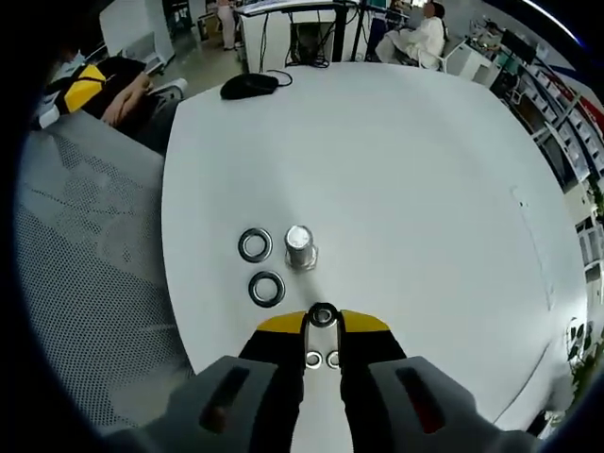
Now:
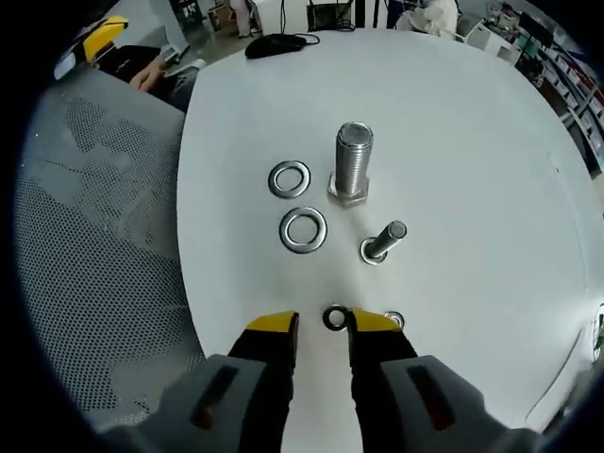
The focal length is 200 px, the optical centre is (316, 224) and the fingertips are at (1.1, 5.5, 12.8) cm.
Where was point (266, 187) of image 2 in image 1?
[237, 250]
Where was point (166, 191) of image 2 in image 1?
[149, 228]
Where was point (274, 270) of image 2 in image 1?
[246, 317]
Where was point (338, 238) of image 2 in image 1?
[293, 297]
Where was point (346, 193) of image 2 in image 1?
[299, 264]
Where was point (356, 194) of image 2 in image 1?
[307, 264]
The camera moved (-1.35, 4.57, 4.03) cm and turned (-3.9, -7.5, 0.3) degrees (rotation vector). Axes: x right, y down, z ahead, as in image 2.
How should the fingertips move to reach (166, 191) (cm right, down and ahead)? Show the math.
Same point in image 1: (149, 228)
Lens distortion: too large to triangulate
Estimated depth ≈ 19.1 cm
Right of the camera ≈ -18.4 cm
Down from the camera ≈ -4.1 cm
Offset = (right, down, depth) − fingertips = (-18.4, -4.1, 19.1) − (1.1, 5.5, 12.8) = (-19.5, -9.6, 6.3) cm
If I closed now, would that point be between the fingertips? no
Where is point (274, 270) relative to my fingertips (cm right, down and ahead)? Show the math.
Same point in image 1: (246, 317)
Lens distortion: too large to triangulate
Estimated depth ≈ 14.2 cm
Right of the camera ≈ -3.1 cm
Down from the camera ≈ 3.4 cm
Offset = (right, down, depth) − fingertips = (-3.1, 3.4, 14.2) − (1.1, 5.5, 12.8) = (-4.2, -2.1, 1.4) cm
If I closed now, would that point be between the fingertips? no
